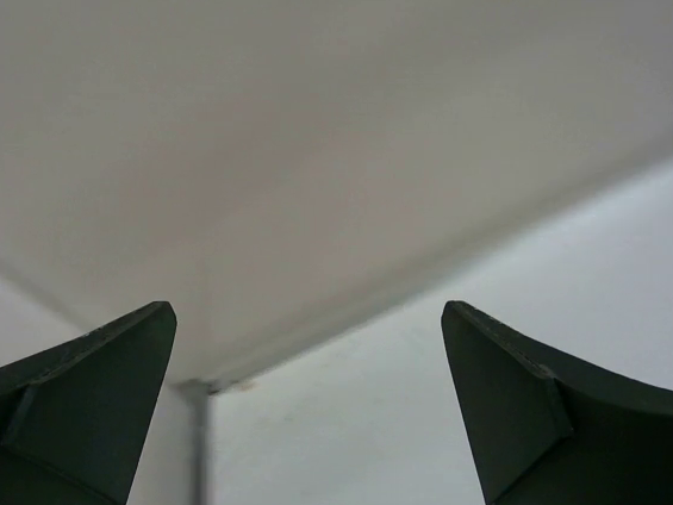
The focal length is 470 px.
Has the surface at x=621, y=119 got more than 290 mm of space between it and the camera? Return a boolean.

true

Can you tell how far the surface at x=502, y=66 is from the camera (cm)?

about 45.5 cm

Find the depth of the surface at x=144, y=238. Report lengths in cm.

about 50.1 cm

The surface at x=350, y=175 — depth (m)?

about 0.502 m

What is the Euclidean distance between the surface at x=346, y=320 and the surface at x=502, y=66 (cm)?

about 33.4 cm

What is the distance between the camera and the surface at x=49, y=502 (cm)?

about 8.2 cm

